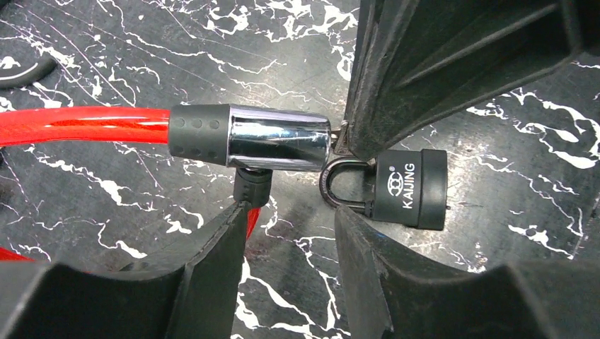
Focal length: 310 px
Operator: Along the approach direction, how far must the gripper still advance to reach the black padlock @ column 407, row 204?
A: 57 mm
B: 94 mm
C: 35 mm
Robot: C
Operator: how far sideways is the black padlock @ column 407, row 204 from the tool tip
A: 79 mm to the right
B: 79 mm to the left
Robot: A
